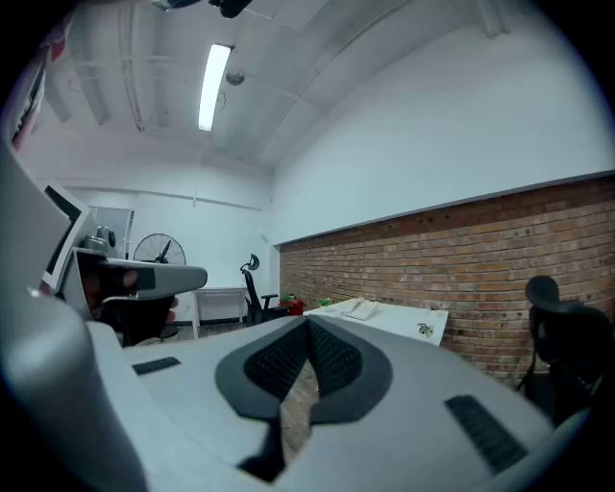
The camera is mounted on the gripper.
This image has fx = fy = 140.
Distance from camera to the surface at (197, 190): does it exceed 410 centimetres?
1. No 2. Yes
1
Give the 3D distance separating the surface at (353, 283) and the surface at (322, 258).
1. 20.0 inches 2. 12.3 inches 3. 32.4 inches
1
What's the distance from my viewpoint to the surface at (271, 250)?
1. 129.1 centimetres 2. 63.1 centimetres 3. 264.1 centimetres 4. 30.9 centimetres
3
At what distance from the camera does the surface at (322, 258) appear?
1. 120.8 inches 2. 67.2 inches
2
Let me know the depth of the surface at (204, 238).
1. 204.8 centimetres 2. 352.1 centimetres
1
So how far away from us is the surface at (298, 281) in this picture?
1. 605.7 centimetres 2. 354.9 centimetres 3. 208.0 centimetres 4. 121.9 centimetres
3
